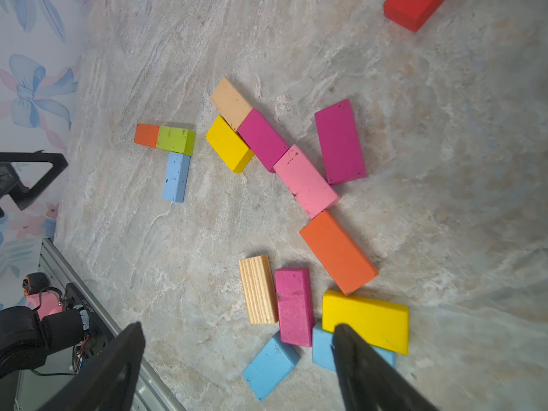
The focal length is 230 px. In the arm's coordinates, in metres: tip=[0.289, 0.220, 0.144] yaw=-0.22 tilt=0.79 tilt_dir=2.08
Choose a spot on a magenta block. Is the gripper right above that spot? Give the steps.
Magenta block: at (291, 278)
Going straight down, the gripper lands at: (327, 279)
Offset right in the picture: about -0.026 m
Offset up in the picture: about -0.001 m
Picture right, in the arm's axes = (cos(yaw), sin(yaw)) = (cos(-0.22), sin(-0.22)) = (0.976, -0.218)
Picture up, in the arm's axes = (-sin(yaw), cos(yaw)) = (0.218, 0.976)
Move = offset right * picture right + offset up * picture up = -0.026 * (0.976, -0.218) + (-0.001) * (0.218, 0.976) = (-0.026, 0.005) m
Target = tip + move = (0.289, 0.220) + (-0.026, 0.005) = (0.263, 0.225) m
Distance to move = sqrt((-0.026)^2 + 0.005^2) = 0.026 m
Lined up (within 0.02 m)? 0.026 >= 0.02, so no
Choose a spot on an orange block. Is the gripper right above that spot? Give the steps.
Orange block: at (346, 263)
Going straight down, the gripper lands at: (327, 279)
Offset right in the picture: about 0.020 m
Offset up in the picture: about 0.017 m
Picture right, in the arm's axes = (cos(yaw), sin(yaw)) = (cos(-0.22), sin(-0.22)) = (0.976, -0.218)
Picture up, in the arm's axes = (-sin(yaw), cos(yaw)) = (0.218, 0.976)
Move = offset right * picture right + offset up * picture up = 0.020 * (0.976, -0.218) + 0.017 * (0.218, 0.976) = (0.023, 0.012) m
Target = tip + move = (0.289, 0.220) + (0.023, 0.012) = (0.312, 0.232) m
Distance to move = sqrt(0.023^2 + 0.012^2) = 0.026 m
Lined up (within 0.02 m)? 0.026 >= 0.02, so no
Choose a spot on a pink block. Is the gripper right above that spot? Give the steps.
Pink block: at (335, 119)
Going straight down, the gripper lands at: (327, 279)
Offset right in the picture: about 0.016 m
Offset up in the picture: about 0.127 m
Picture right, in the arm's axes = (cos(yaw), sin(yaw)) = (cos(-0.22), sin(-0.22)) = (0.976, -0.218)
Picture up, in the arm's axes = (-sin(yaw), cos(yaw)) = (0.218, 0.976)
Move = offset right * picture right + offset up * picture up = 0.016 * (0.976, -0.218) + 0.127 * (0.218, 0.976) = (0.043, 0.120) m
Target = tip + move = (0.289, 0.220) + (0.043, 0.120) = (0.332, 0.340) m
Distance to move = sqrt(0.043^2 + 0.120^2) = 0.127 m
Lined up (within 0.02 m)? 0.127 >= 0.02, so no
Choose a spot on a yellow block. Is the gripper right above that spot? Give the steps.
Yellow block: at (378, 320)
Going straight down, the gripper lands at: (327, 279)
Offset right in the picture: about 0.040 m
Offset up in the picture: about -0.021 m
Picture right, in the arm's axes = (cos(yaw), sin(yaw)) = (cos(-0.22), sin(-0.22)) = (0.976, -0.218)
Picture up, in the arm's axes = (-sin(yaw), cos(yaw)) = (0.218, 0.976)
Move = offset right * picture right + offset up * picture up = 0.040 * (0.976, -0.218) + (-0.021) * (0.218, 0.976) = (0.034, -0.029) m
Target = tip + move = (0.289, 0.220) + (0.034, -0.029) = (0.323, 0.191) m
Distance to move = sqrt(0.034^2 + (-0.029)^2) = 0.045 m
Lined up (within 0.02 m)? 0.045 >= 0.02, so no
